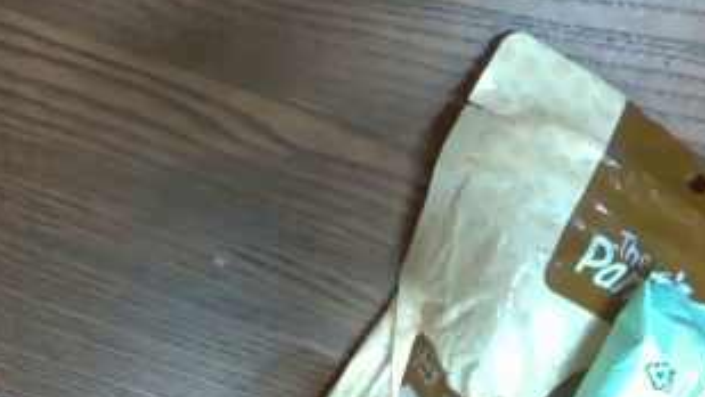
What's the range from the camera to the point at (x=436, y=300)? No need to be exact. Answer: roughly 234 mm
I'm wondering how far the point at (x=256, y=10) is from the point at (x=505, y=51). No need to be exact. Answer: roughly 81 mm
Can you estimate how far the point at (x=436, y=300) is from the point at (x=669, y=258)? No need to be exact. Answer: roughly 72 mm
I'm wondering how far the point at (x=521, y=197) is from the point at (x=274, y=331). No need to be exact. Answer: roughly 103 mm
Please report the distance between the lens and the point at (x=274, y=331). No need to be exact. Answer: roughly 268 mm
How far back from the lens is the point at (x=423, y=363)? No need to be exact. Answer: roughly 238 mm
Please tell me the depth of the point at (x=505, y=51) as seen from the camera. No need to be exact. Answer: roughly 229 mm
